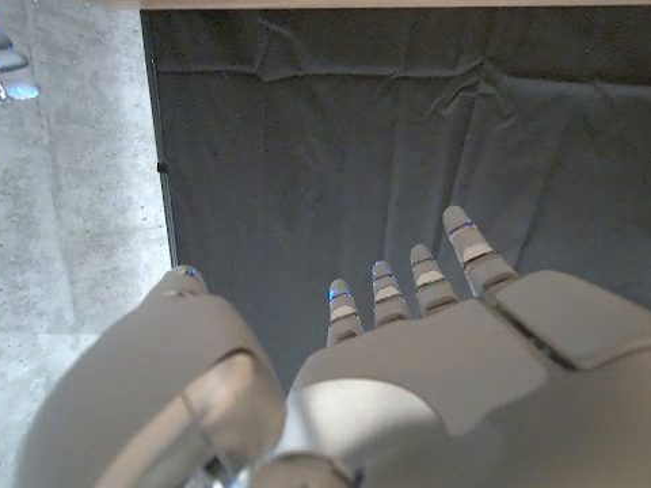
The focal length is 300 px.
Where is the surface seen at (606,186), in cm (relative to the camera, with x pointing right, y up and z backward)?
(31.8, 6.0, -31.8)

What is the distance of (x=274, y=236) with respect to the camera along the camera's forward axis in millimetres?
648

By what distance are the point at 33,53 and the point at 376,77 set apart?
0.718 m

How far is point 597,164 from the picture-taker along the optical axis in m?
0.320

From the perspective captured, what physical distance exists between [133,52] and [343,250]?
0.722 meters

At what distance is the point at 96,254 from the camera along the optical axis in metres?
0.819

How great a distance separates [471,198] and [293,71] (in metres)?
0.366

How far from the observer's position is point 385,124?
0.458 meters

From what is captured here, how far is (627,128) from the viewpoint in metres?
0.302

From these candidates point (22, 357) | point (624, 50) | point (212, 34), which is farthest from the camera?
point (22, 357)

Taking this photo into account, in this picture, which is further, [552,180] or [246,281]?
[246,281]

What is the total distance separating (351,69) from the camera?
475mm

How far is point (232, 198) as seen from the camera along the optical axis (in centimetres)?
70.3

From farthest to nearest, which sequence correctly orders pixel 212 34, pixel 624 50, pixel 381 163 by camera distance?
pixel 212 34 → pixel 381 163 → pixel 624 50

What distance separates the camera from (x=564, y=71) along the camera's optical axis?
325 mm

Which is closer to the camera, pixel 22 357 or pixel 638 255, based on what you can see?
pixel 638 255

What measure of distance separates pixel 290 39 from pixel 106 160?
0.568 metres

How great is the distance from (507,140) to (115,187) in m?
0.894

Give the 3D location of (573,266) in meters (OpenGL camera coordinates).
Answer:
(0.304, -0.025, -0.346)

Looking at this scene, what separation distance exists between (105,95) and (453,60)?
80.3cm

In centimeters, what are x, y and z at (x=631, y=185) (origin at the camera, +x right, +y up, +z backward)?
(33.5, 5.9, -30.6)

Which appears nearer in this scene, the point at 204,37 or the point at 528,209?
the point at 528,209

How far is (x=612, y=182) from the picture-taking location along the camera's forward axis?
1.032 feet
